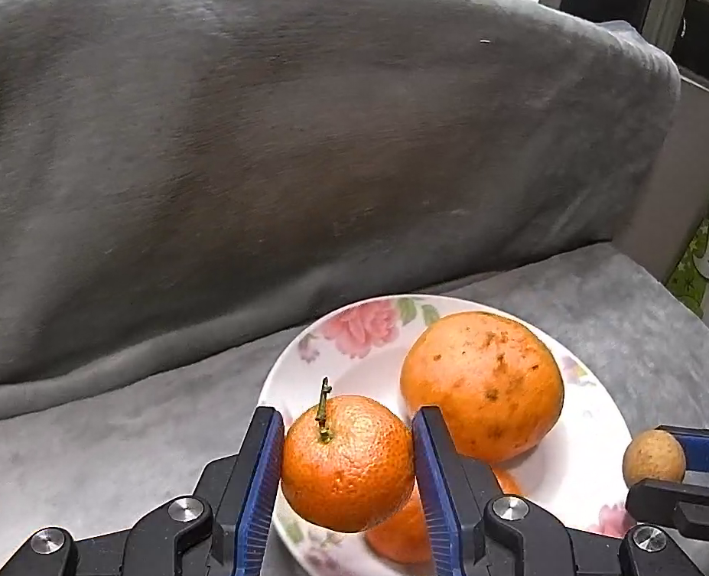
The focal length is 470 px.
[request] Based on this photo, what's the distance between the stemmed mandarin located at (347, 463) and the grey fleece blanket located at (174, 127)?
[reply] 5.1 in
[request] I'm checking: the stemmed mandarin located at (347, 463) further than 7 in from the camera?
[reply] no
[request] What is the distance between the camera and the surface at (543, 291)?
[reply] 13.0 in
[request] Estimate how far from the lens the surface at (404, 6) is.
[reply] 7.1 in
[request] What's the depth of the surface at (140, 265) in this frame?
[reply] 7.4 in
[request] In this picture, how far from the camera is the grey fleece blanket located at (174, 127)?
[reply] 6.2 in
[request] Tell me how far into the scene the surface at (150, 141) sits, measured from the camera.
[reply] 6.1 in
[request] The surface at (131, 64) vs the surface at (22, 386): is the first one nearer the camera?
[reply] yes
